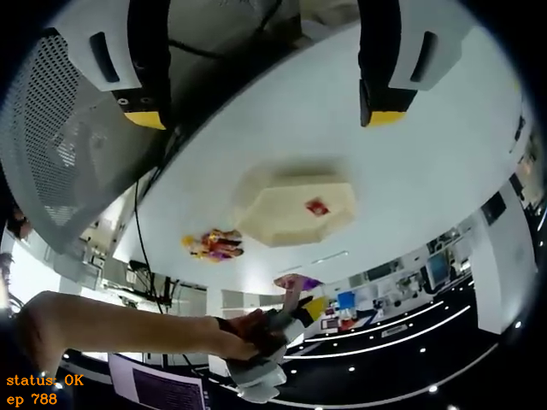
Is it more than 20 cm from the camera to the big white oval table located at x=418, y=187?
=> yes
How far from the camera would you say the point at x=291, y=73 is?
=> 14.1 cm
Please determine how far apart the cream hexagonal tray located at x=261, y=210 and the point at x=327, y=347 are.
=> 739.8 cm
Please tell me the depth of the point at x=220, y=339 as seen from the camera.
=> 16.9 cm
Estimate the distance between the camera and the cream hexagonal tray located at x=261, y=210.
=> 31.7 cm
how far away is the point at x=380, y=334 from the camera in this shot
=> 402.4 cm
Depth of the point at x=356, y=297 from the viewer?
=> 205.4 cm
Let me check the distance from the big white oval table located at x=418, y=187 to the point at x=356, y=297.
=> 240.8 cm
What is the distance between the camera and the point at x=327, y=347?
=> 484.5 cm
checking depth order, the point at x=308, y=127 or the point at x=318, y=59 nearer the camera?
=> the point at x=318, y=59
